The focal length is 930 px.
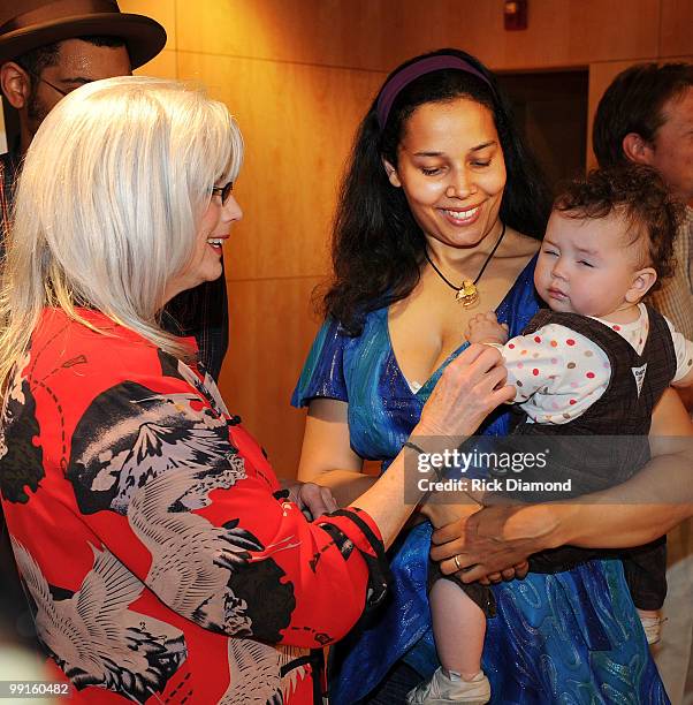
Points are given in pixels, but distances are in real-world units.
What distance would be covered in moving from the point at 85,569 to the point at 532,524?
2.02ft

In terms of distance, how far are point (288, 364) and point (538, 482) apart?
2.17 metres

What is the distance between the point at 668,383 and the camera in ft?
4.42

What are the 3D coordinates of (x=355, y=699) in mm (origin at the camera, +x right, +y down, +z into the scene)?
(13, 537, 1441)

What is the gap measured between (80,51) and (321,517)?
1.14 metres

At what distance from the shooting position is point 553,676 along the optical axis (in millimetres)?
1342

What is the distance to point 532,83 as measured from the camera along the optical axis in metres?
2.60

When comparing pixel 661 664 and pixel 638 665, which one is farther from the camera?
pixel 661 664

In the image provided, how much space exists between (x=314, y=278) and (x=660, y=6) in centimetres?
155

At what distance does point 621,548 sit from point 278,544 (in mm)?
632

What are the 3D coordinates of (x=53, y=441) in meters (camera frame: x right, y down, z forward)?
(-0.29, 0.09, 0.92)

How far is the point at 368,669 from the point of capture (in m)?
1.43

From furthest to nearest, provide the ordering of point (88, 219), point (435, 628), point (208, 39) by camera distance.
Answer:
point (208, 39) → point (435, 628) → point (88, 219)

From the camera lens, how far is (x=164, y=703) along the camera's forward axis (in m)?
1.01

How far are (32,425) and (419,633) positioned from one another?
731 mm

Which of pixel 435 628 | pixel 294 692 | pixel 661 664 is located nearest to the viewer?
pixel 294 692

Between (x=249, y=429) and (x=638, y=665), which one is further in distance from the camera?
(x=249, y=429)

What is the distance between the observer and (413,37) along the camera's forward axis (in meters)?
2.71

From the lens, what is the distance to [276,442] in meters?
3.30

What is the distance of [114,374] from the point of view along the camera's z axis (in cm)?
92

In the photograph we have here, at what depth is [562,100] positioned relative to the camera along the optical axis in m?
2.69

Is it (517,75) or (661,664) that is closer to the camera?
(661,664)

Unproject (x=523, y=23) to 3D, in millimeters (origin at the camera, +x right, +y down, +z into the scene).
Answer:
(487, -905, 2566)
